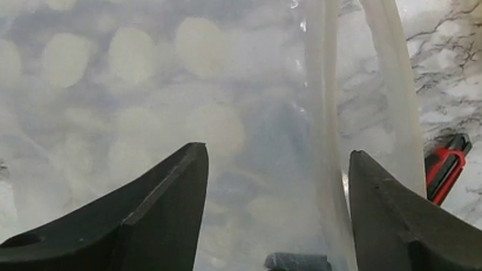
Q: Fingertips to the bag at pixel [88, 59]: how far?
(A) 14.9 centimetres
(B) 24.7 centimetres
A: B
